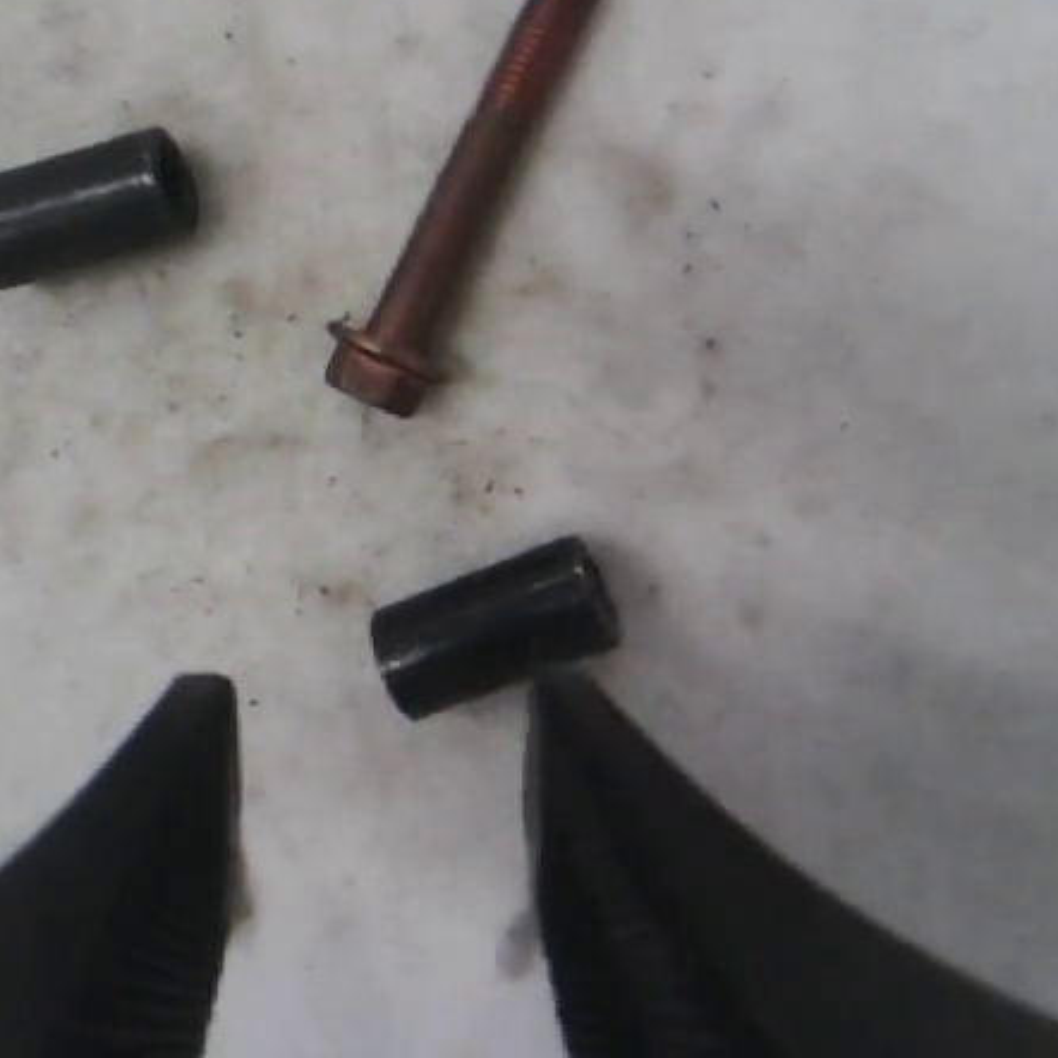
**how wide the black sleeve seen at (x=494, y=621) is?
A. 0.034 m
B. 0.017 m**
B

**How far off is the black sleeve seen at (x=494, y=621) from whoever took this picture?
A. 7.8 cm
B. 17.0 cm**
B

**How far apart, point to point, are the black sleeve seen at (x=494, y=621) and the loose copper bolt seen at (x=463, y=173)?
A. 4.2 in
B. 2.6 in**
B

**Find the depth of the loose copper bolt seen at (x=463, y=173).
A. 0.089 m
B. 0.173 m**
B

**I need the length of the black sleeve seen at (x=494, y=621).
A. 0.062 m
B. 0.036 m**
B

